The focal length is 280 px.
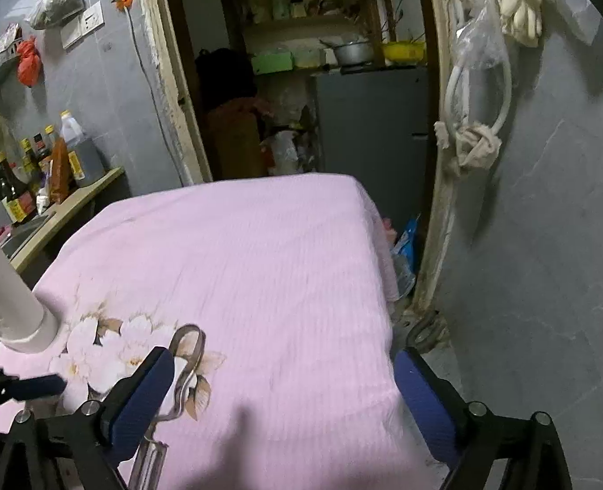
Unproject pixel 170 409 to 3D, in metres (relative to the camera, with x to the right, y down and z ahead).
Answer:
(-0.085, 0.106, 0.140)

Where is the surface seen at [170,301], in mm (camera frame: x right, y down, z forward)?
(-117, 49, 222)

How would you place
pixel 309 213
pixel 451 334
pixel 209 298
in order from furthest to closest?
pixel 451 334 > pixel 309 213 > pixel 209 298

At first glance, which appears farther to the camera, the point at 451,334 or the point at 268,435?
the point at 451,334

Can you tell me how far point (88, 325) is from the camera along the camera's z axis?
0.20m

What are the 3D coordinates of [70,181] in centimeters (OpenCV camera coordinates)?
(-68.7, -21.6, 59.7)

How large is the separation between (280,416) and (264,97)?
190.4 centimetres

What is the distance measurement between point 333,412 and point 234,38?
195.5 cm

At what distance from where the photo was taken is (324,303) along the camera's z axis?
0.681 ft

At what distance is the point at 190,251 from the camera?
0.908ft

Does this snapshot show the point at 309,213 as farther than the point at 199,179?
No

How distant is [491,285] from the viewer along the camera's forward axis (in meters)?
0.64

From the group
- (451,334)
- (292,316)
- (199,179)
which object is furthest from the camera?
(451,334)

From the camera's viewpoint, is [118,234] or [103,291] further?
[118,234]

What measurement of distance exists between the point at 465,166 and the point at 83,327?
0.71 m

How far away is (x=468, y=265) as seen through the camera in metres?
0.80

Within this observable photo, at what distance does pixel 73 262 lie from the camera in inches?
11.13

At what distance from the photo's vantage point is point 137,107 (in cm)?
58.1

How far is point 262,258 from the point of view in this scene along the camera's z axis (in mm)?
257

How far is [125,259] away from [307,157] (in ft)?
5.02

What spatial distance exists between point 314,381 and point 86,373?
0.19 metres

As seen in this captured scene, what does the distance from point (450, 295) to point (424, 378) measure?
1.00 meters

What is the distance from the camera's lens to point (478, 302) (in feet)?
2.38
